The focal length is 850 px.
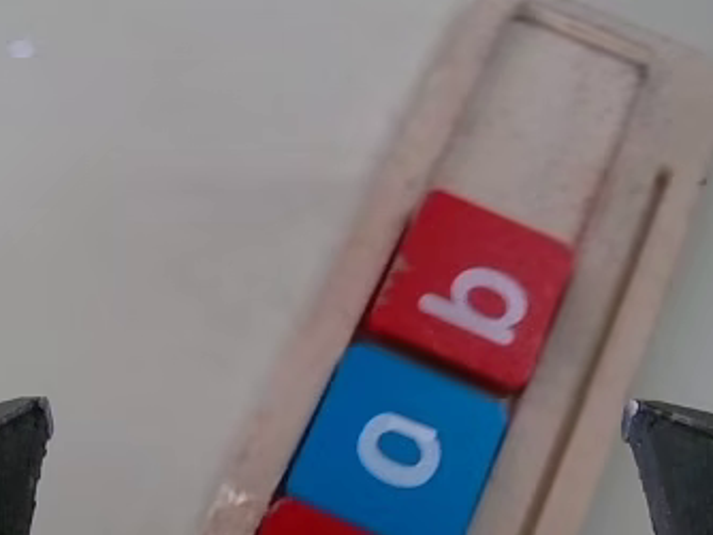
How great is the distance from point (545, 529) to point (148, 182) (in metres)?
0.099

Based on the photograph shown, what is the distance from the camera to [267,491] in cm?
14.1

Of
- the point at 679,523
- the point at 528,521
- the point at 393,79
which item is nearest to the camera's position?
the point at 679,523

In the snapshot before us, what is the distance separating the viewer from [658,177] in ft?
0.598

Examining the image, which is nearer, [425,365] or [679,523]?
[679,523]

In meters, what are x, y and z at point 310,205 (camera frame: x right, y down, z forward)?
(-0.009, -0.012, 0.170)

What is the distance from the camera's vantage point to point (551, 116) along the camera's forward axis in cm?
18.8

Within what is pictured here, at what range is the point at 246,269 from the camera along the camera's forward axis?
0.533ft

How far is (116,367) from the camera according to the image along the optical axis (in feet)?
0.492

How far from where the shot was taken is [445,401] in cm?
14.9

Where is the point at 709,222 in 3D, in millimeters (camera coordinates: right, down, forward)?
(72, -9, 184)

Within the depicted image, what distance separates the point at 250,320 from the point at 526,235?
0.055 m

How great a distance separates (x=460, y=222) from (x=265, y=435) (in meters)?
0.055

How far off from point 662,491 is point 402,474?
5.4 cm

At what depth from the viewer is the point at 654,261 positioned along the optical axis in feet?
0.572

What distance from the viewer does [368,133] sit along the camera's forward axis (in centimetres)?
17.9

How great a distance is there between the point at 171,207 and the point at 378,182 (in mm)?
42

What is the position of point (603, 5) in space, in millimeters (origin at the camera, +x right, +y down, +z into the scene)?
(54, -58, 203)

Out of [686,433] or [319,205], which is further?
[319,205]

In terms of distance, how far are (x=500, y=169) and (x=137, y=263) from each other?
0.250 feet

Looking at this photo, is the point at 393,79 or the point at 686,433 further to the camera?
the point at 393,79

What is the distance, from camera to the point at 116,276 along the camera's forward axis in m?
0.157

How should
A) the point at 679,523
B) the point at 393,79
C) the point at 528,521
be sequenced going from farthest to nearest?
the point at 393,79
the point at 528,521
the point at 679,523
